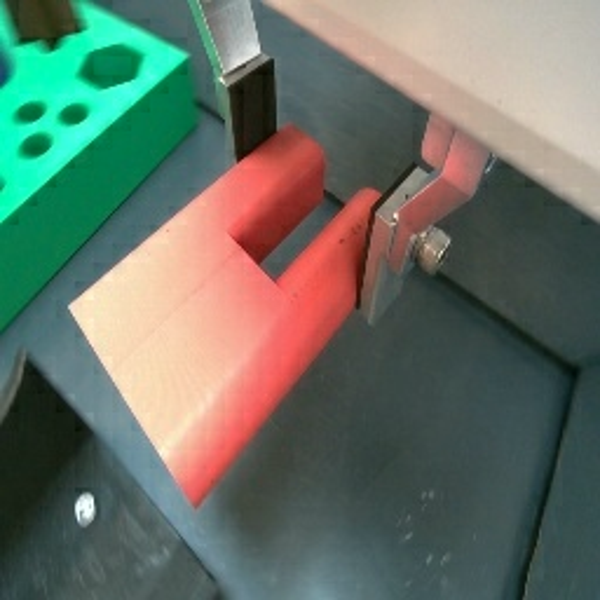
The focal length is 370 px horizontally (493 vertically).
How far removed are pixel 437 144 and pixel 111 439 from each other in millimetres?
206

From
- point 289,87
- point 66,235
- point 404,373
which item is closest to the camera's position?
point 404,373

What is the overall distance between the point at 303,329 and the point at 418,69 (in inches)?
2.74

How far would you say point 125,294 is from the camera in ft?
0.394

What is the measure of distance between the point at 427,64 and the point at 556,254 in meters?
0.217

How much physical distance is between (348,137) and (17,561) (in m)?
0.282

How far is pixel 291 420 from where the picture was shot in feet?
0.726

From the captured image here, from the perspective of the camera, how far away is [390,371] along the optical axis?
238 millimetres

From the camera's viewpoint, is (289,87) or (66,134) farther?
(289,87)

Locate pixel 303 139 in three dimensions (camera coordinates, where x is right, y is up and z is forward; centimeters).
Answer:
(0.5, 5.2, 15.9)

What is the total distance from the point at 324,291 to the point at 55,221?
0.215m

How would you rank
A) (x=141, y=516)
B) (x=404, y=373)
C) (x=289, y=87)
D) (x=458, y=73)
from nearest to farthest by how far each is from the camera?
1. (x=458, y=73)
2. (x=141, y=516)
3. (x=404, y=373)
4. (x=289, y=87)

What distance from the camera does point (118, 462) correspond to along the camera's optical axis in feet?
0.661

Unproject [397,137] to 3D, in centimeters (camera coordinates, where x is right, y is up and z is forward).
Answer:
(7.7, 9.0, 26.8)

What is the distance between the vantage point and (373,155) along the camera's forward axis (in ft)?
0.908

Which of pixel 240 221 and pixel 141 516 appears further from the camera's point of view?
pixel 141 516

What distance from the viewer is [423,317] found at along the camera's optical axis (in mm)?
256

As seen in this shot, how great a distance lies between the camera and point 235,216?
13.8 centimetres

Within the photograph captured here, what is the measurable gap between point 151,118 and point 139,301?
213 millimetres

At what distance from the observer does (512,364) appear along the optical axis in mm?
242

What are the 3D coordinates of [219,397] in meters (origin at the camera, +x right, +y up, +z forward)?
(-0.021, -0.021, 0.106)

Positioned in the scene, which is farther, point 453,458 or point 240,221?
point 453,458

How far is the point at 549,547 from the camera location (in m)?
0.182
